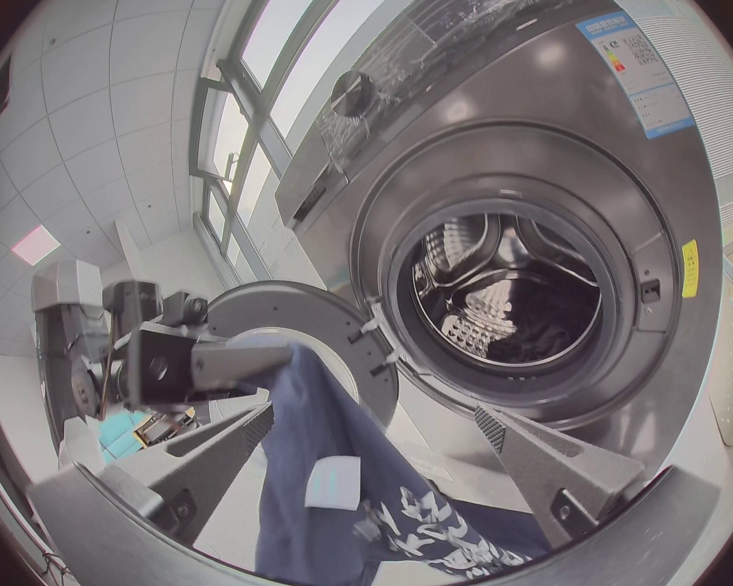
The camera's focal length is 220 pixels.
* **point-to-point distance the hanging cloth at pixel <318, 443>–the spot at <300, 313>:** 10.5 in
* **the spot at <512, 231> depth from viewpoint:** 15.9 in
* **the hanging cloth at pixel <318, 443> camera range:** 4.2 in
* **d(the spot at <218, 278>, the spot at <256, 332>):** 148.4 in
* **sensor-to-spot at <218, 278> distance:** 129.1 in
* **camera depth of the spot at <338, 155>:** 10.0 in
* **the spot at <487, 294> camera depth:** 20.7 in
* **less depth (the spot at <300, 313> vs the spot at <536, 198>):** the spot at <536, 198>
